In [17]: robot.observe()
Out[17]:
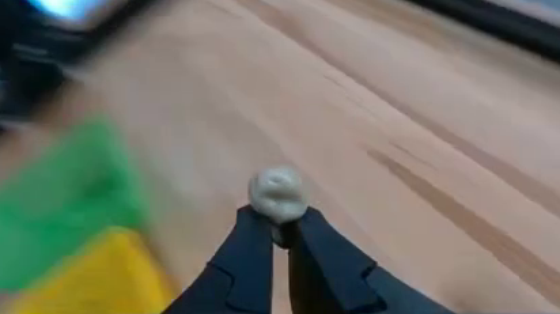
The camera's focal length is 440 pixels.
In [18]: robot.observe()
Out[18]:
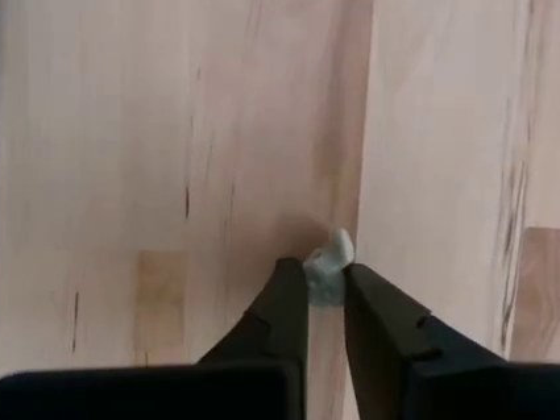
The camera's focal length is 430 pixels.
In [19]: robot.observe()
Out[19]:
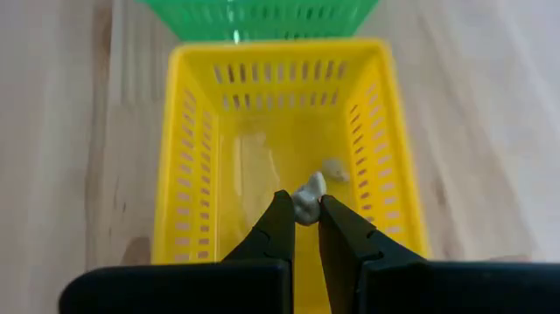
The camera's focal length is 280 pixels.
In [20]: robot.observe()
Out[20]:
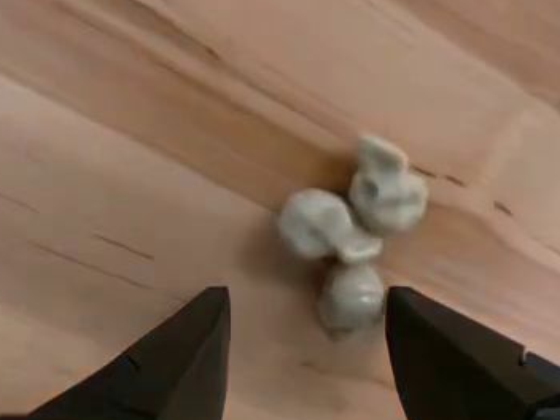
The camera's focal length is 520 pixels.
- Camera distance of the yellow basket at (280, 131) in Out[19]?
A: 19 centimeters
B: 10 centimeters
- A
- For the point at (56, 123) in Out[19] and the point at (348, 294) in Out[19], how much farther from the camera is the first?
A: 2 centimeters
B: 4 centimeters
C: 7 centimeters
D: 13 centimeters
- D
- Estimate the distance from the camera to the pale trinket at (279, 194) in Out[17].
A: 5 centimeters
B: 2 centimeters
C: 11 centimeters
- C
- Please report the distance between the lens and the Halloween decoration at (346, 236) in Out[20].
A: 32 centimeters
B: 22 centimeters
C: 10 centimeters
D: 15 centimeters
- C
